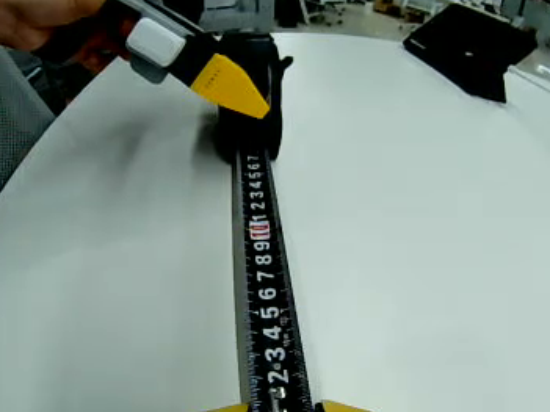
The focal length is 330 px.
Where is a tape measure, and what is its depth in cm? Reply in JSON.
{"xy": [276, 393], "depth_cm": 11.3}
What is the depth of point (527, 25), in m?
3.317
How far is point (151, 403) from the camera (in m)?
0.125
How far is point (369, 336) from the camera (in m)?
0.153
